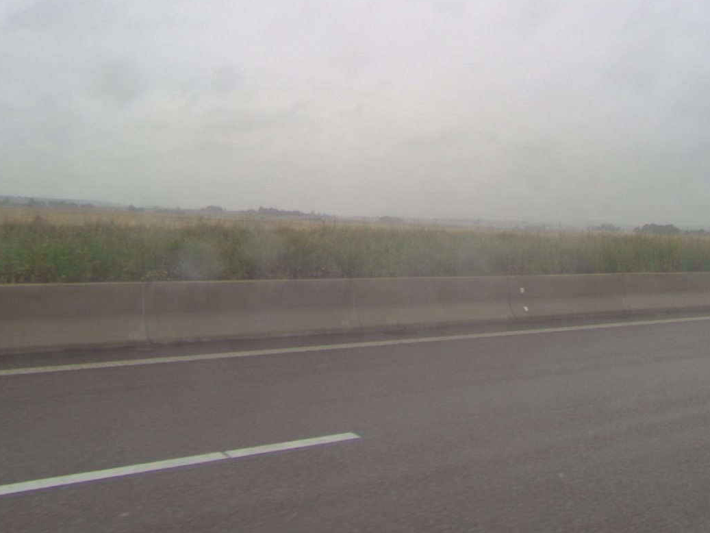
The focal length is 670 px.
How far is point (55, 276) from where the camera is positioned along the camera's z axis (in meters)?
8.71

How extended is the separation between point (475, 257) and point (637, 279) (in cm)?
443

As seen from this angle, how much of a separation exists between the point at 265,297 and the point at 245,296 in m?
0.34

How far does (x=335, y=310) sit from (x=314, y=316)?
0.44m

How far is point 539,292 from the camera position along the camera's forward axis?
44.6 ft

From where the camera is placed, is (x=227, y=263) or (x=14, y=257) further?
(x=227, y=263)

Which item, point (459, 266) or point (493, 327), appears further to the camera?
point (459, 266)

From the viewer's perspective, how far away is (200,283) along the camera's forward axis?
9.67m

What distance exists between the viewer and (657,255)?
1659cm

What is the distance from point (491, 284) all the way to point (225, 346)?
6040mm

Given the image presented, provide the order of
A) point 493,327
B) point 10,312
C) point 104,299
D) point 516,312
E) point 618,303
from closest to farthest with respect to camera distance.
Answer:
point 10,312 → point 104,299 → point 493,327 → point 516,312 → point 618,303

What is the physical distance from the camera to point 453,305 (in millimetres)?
12312

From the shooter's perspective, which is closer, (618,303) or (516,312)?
(516,312)

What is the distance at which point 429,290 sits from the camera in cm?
1208

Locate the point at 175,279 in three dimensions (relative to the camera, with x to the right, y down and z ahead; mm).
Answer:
(-2559, 181, 9487)

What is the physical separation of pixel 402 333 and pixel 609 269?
22.5 ft

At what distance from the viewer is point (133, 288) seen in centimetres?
912

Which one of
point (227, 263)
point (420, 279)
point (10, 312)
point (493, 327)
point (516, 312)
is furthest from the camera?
point (516, 312)

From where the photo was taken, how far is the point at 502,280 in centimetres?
1310

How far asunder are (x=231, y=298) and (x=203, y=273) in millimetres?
550

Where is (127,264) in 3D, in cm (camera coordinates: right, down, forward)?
(-325, -3, 946)

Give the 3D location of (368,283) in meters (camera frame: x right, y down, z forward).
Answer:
(0.22, 0.28, 11.42)

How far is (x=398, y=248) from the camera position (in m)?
12.4
